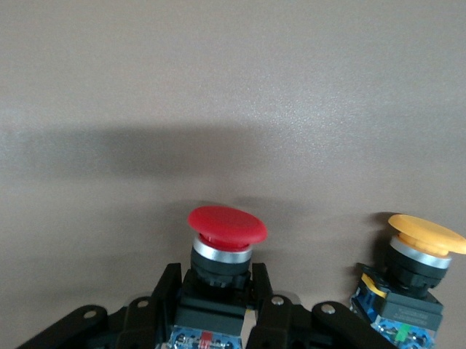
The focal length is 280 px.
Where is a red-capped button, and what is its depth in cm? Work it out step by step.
Pixel: (227, 225)
Edge pixels: (188, 217), (264, 239)
Span in the image = sqrt((264 - 188)**2 + (239 - 217)**2) = 79 px
Actual span ~ 3.7 cm
Depth = focal length * actual span / span in the image = 280 * 3.7 / 79 = 13.1 cm
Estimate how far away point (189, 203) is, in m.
0.164
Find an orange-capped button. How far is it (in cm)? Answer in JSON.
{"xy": [424, 236], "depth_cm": 14.2}
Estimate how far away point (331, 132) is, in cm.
15.9
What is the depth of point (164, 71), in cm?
15.2
